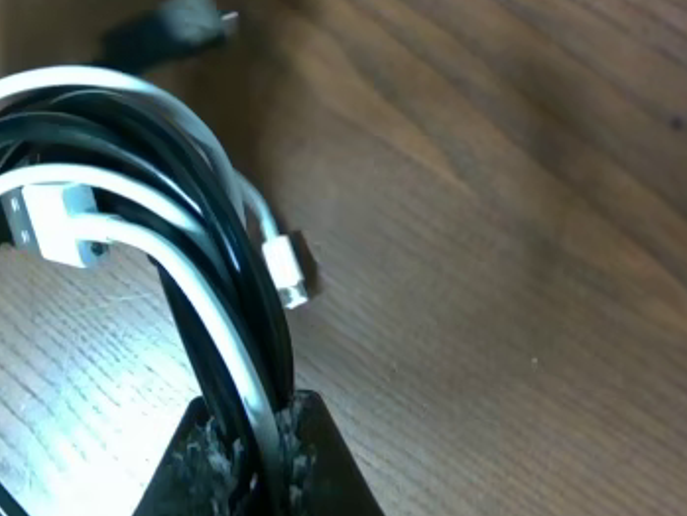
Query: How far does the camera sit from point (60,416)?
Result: Roughly 23.4 cm.
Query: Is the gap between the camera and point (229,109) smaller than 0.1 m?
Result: No
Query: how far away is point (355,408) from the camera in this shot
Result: Somewhere near 22.2 cm.
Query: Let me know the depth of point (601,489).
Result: Approximately 21.3 cm.
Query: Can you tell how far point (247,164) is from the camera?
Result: Point (247,164) sits about 22.8 cm away.
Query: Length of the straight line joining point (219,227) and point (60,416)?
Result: Just about 17.8 cm.
